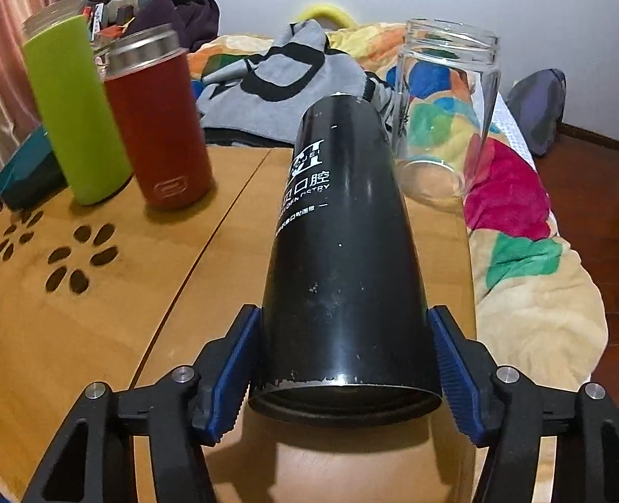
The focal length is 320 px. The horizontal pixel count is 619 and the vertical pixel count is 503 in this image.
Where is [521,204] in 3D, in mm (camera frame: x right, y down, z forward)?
(269, -58, 338)

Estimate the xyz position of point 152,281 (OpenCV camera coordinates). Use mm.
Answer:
(-96, 19, 178)

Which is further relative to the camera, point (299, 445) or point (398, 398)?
point (299, 445)

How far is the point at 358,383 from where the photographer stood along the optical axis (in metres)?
0.077

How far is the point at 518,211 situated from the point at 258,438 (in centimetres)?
38.1

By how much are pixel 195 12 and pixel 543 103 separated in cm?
154.0

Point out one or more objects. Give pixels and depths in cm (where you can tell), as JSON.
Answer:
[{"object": "black flask", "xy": [344, 247], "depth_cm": 10.6}, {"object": "clear glass jar", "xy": [444, 107]}, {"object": "colourful quilt", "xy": [519, 221], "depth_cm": 33.1}, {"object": "round wooden table", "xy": [91, 328], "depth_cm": 15.5}]

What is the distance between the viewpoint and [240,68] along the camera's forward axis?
1.612 ft

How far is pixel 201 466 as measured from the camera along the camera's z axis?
0.184ft

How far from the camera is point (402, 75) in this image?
170mm

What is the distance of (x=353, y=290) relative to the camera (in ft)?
0.311

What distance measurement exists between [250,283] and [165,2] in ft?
3.402

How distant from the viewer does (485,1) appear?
0.996 metres

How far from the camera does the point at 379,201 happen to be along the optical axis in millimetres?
122

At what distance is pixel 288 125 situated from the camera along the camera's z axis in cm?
38.9

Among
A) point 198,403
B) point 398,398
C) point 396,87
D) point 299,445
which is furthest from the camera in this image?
point 396,87

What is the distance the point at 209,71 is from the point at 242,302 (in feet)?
2.368

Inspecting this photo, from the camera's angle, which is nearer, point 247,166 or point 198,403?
point 198,403
